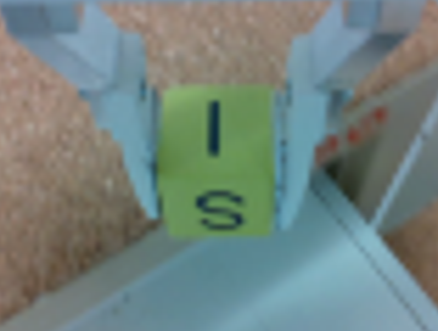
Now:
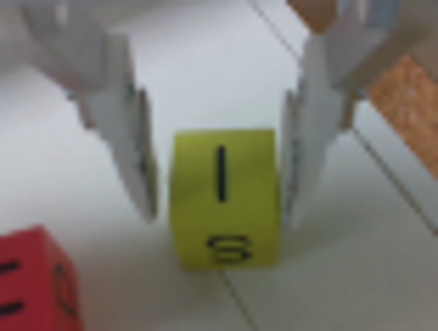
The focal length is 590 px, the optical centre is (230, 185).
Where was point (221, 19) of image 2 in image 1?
[329, 249]
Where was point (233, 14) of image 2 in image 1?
[336, 244]
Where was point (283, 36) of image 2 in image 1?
[377, 264]
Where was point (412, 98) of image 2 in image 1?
out of view
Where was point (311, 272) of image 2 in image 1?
out of view
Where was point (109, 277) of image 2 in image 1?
out of view
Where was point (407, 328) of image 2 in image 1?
out of view
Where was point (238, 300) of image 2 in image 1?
out of view
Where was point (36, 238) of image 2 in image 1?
out of view
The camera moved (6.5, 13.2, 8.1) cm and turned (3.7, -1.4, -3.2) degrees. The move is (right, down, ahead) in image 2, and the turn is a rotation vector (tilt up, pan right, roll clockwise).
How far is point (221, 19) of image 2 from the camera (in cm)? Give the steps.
In image 1: (329, 249)
Lens distortion: small
With the camera's turn undone = (329, 249) rotated by (-3.7, 1.4, 3.2) degrees = (340, 294)
Parallax in y = 294 - 19 = 275 px
Pixels from centre = 294 - 185 = 109 px
Depth = (focal length * move down - pixels from centre * move ahead) / parallax = (590 * 13.2 - 109 * 8.1) / 275 = (7788 - 882.9) / 275 = 6905.1 / 275 = 25.1 cm
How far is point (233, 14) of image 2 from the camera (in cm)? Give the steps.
In image 1: (336, 244)
Lens distortion: small
With the camera's turn undone = (336, 244) rotated by (-3.7, 1.4, 3.2) degrees = (347, 289)
Parallax in y = 289 - 14 = 275 px
Pixels from centre = 289 - 185 = 104 px
Depth = (focal length * move down - pixels from centre * move ahead) / parallax = (590 * 13.2 - 104 * 8.1) / 275 = (7788 - 842.4) / 275 = 6945.6 / 275 = 25.3 cm
